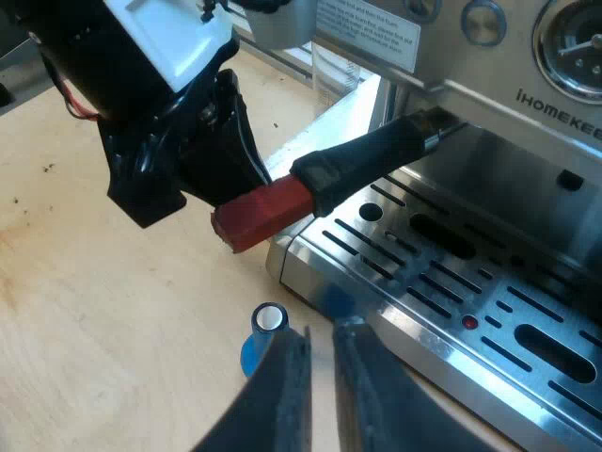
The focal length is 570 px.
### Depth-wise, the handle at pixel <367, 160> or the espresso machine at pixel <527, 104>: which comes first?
the espresso machine

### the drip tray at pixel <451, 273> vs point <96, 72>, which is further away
the drip tray at pixel <451, 273>

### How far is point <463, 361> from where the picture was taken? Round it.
about 15 inches

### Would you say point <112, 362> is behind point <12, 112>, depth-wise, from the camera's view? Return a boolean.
false

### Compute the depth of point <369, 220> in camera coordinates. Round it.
about 18 inches

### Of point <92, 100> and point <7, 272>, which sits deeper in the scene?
point <7, 272>

